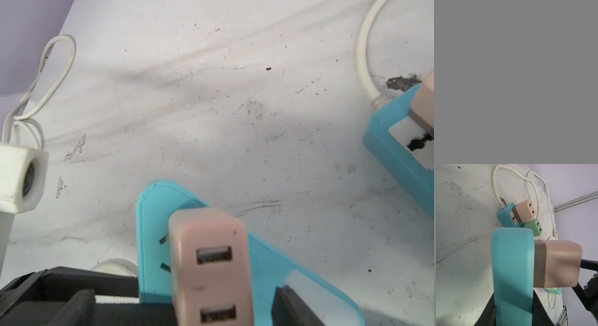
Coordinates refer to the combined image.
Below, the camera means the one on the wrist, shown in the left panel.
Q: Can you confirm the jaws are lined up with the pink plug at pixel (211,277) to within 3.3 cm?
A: Yes
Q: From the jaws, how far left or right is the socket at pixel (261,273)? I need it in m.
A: Right: 0.041 m
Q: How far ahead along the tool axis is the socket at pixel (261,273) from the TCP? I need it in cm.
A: Around 3.4 cm
